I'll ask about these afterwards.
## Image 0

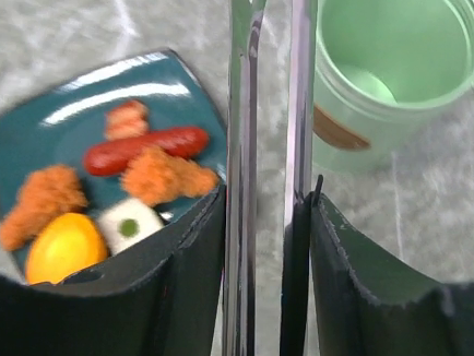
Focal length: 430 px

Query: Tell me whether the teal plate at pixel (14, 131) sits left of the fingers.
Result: Yes
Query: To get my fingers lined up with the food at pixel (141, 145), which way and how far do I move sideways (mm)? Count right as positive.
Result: -107
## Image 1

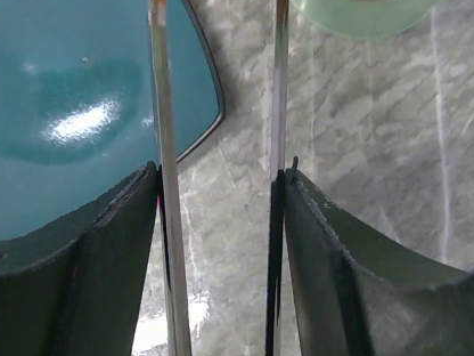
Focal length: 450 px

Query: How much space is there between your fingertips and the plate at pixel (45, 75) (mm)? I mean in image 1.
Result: 175
